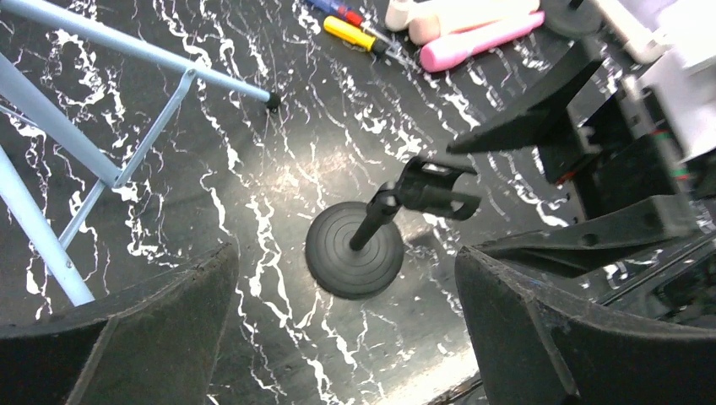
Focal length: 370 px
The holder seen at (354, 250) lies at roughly 41 cm from the camera.
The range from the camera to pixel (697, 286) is 44 cm.
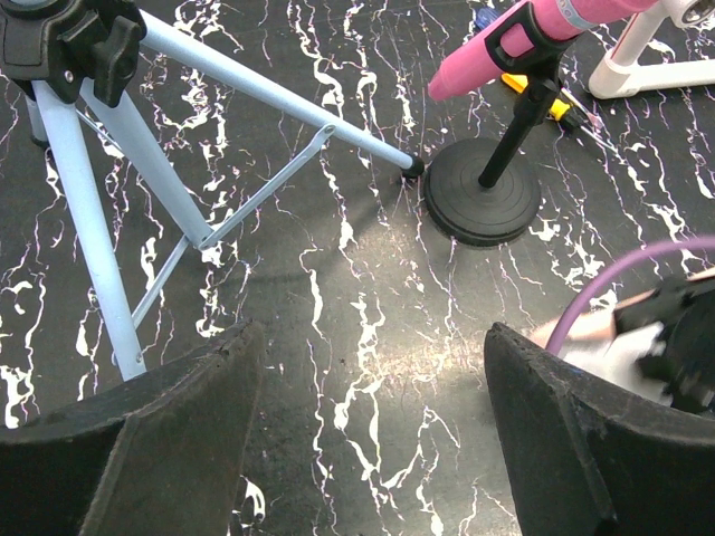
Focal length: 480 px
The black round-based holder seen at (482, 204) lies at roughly 44 cm from the camera.
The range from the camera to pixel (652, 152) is 49 cm.
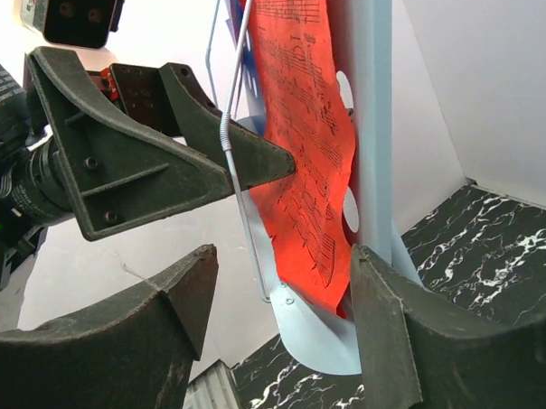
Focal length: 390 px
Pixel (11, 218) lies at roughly 30 cm from the camera.
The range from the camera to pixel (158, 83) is 27 cm.
